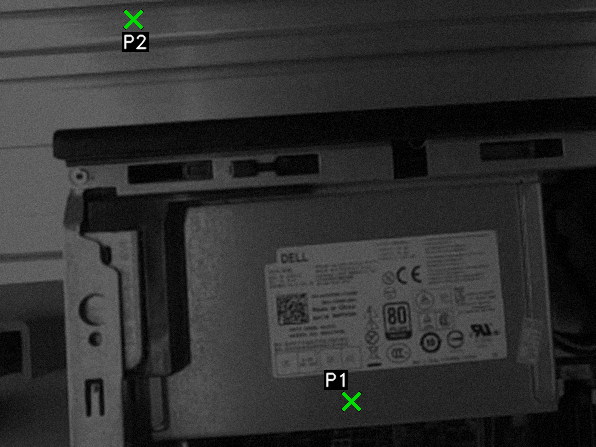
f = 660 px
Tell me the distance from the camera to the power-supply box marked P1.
Around 214mm.
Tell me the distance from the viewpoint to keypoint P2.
Looks like 393mm.
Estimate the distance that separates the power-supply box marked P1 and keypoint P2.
Close to 276mm.
